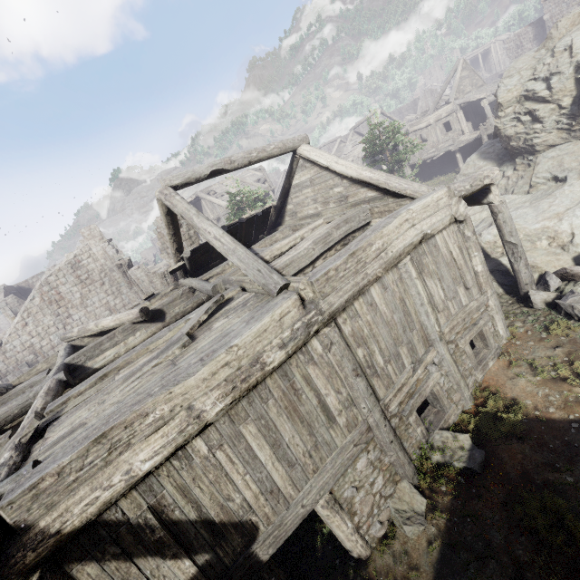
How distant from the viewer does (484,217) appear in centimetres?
1340

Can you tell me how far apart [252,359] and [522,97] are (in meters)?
16.5

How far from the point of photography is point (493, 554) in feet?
16.0

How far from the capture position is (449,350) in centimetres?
687

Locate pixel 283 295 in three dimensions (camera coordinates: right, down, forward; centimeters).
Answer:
(-12, 10, 500)

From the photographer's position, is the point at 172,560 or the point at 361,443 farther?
the point at 361,443

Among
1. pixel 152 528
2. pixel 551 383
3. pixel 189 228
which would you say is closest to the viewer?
pixel 152 528

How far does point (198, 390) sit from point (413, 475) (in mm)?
5134

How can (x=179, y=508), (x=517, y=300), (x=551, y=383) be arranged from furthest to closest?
(x=517, y=300) > (x=551, y=383) > (x=179, y=508)

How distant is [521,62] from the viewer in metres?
12.9

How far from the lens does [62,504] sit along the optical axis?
10.8 ft

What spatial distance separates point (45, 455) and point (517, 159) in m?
19.0

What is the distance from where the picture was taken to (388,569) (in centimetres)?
538

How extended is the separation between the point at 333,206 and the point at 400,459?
7.50 metres

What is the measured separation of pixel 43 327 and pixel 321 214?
2372cm

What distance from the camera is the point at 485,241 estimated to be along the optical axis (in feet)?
35.3

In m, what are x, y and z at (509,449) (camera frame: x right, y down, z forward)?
(4.61, 3.34, 6.09)

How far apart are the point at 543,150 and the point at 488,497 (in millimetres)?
14049

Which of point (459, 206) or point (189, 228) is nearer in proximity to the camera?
point (459, 206)

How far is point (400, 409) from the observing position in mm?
6133

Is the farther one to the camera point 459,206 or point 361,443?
point 459,206

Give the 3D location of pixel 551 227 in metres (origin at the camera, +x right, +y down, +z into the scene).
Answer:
(8.70, -2.07, 9.65)

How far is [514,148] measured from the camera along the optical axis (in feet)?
44.2
